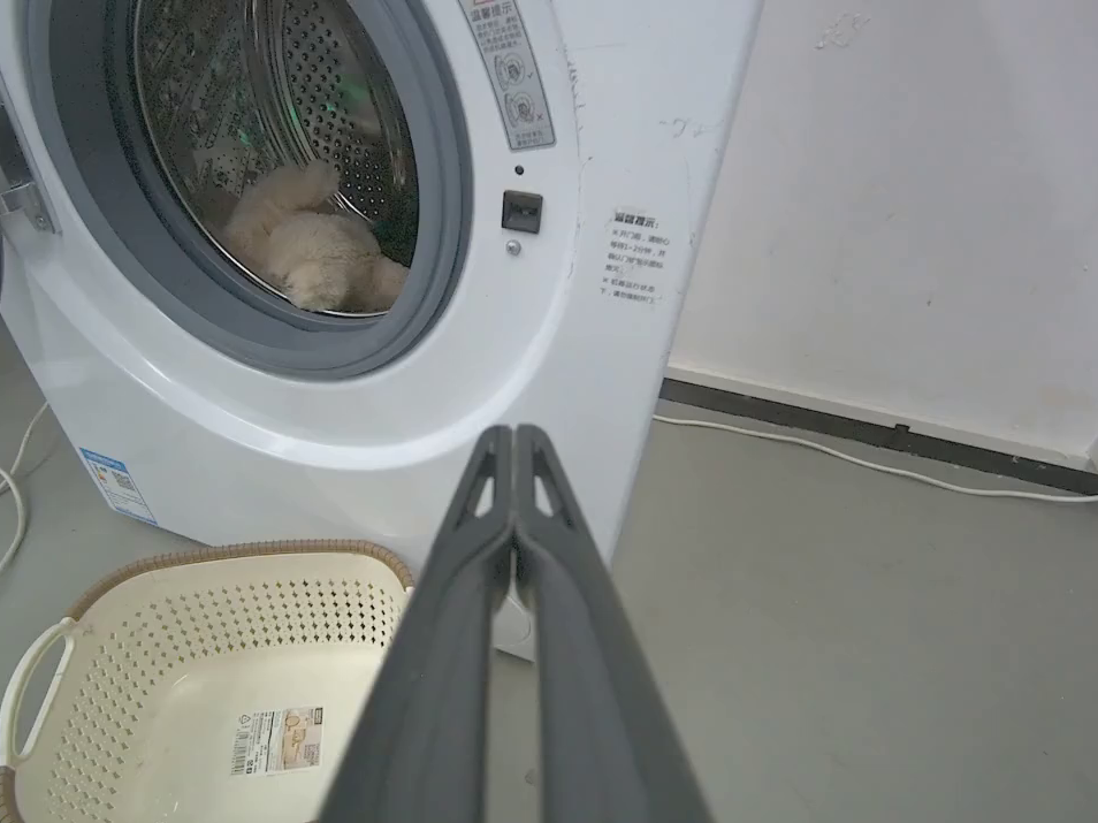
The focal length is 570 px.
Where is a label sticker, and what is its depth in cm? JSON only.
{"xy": [280, 734], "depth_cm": 57.9}
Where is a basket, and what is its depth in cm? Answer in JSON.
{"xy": [223, 640], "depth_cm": 61.7}
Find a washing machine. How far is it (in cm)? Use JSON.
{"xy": [24, 145], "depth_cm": 43.8}
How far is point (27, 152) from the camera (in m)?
0.442
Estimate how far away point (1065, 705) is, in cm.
60.6
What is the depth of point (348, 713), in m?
0.600
